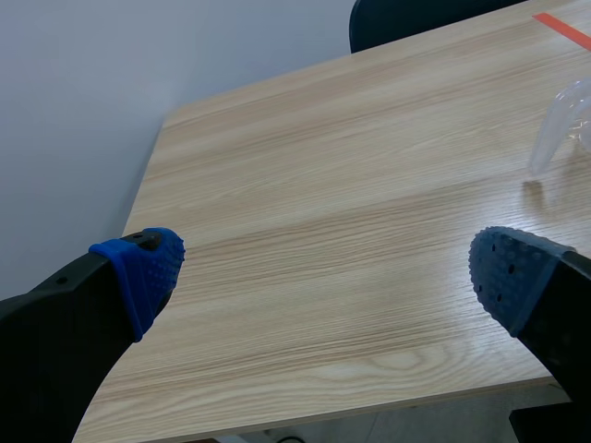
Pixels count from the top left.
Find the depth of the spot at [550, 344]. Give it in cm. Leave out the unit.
8.0

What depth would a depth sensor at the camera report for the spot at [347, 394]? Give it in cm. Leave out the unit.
27.4

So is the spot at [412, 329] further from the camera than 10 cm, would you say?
Yes.

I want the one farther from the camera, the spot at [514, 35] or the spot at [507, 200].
spot at [514, 35]

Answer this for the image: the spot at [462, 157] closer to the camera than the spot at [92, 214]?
Yes.

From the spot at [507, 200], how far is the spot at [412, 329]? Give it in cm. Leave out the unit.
16.7

